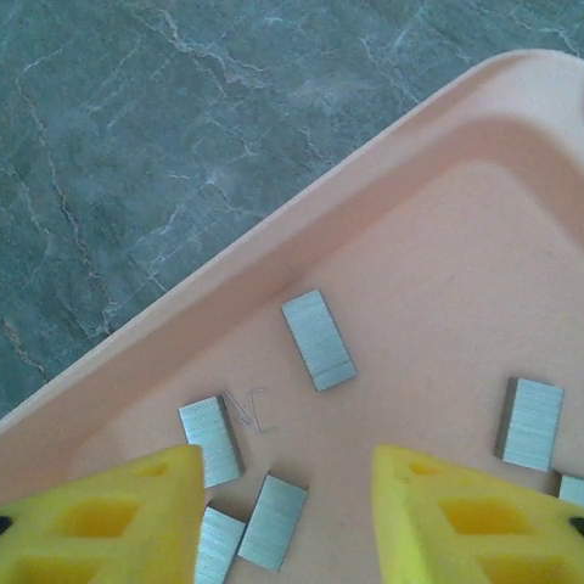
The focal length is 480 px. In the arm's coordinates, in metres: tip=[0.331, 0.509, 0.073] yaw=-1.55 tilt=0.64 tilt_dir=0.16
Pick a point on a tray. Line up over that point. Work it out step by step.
Tray: at (489, 243)
Going straight down, the gripper lands at: (305, 436)
Offset right in the image ≈ 0.055 m
Offset up in the image ≈ 0.055 m
Image right, in the arm's axes = (cos(yaw), sin(yaw)) = (cos(-1.55), sin(-1.55)) = (0.021, -1.000)
Image up, in the arm's axes = (-sin(yaw), cos(yaw)) = (1.000, 0.021)
Move = offset right × image right + offset up × image up = 0.055 × (0.021, -1.000) + 0.055 × (1.000, 0.021) = (0.056, -0.054) m
Target = tip + move = (0.331, 0.509) + (0.056, -0.054) = (0.387, 0.455) m
Length of the move = √(0.056² + (-0.054)²) = 0.078 m
Lined up before moving (within 0.02 m)? 0.078 ≥ 0.02, so no
